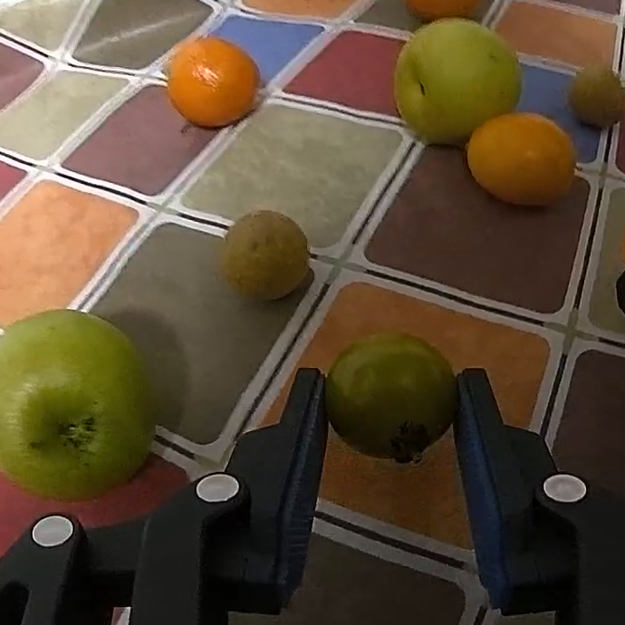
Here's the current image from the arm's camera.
If this photo were mirrored horizontally, would the green apple appear to the left or right of the small green fruit at (x=390, y=397)?
A) right B) left
A) right
Dragging the mouse pointer from the small green fruit at (x=390, y=397) to the green apple in this image, which way would it move, right or left?
A) right B) left
B) left
